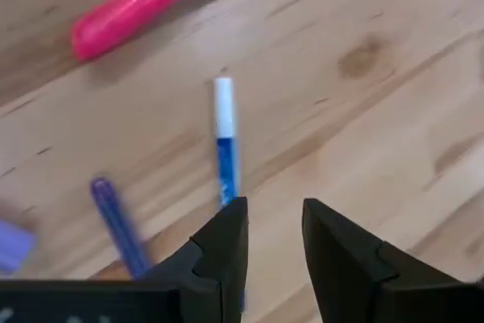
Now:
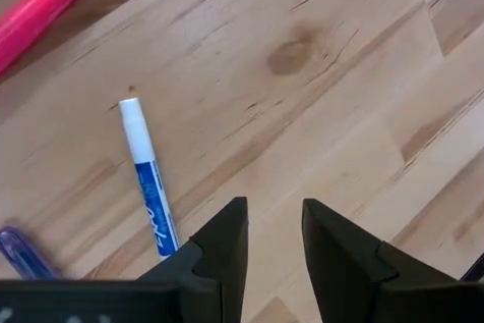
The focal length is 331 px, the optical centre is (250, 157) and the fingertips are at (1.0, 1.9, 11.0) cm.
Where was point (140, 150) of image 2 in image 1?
[224, 126]
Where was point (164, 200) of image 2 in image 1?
[236, 175]
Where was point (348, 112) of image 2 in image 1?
[397, 120]
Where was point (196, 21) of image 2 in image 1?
[288, 18]
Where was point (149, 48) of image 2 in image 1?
[246, 35]
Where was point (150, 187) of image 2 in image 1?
[227, 161]
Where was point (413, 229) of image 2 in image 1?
[434, 238]
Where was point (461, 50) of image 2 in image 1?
out of view
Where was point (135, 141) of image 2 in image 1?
[221, 117]
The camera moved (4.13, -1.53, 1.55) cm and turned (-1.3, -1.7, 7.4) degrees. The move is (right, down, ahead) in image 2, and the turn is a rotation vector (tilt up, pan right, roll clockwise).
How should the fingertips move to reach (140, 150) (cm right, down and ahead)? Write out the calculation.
In image 1: (224, 126)
Lens distortion: small
With the camera's turn undone = (224, 126) rotated by (1.3, 1.7, -7.4) degrees = (230, 121)
Shift in x = 230 - 140 = 90 px
Pixels from centre = 230 - 250 = -20 px
Depth = (focal length * move right - pixels from centre * move ahead) / shift = (331 * 4.13 - (-20) * 1.55) / 90 = (1367.03 - (-31)) / 90 = 1398.03 / 90 = 15.5 cm
Right of the camera = (x - centre x) * depth / focal length = (140 - 250) * 15.5 / 331 = -5.2 cm
Down from the camera = (y - centre y) * depth / focal length = (150 - 157) * 15.5 / 331 = -0.3 cm
Offset = (right, down, depth) - fingertips = (-5.2, -0.3, 15.5) - (1.0, 1.9, 11.0) = (-6.2, -2.2, 4.5) cm
Between the fingers? no
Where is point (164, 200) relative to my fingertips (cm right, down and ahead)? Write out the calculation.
In image 1: (236, 175)
Lens distortion: small
With the camera's turn undone = (236, 175) rotated by (1.3, 1.7, -7.4) degrees = (248, 169)
Shift in x = 248 - 164 = 84 px
Pixels from centre = 248 - 250 = -2 px
Depth = (focal length * move right - pixels from centre * move ahead) / shift = (331 * 4.13 - (-2) * 1.55) / 84 = (1367.03 - (-3.1)) / 84 = 1370.13 / 84 = 16.3 cm
Right of the camera = (x - centre x) * depth / focal length = (164 - 250) * 16.3 / 331 = -4.2 cm
Down from the camera = (y - centre y) * depth / focal length = (200 - 157) * 16.3 / 331 = 2.1 cm
Offset = (right, down, depth) - fingertips = (-4.2, 2.1, 16.3) - (1.0, 1.9, 11.0) = (-5.2, 0.2, 5.3) cm
Between the fingers? no
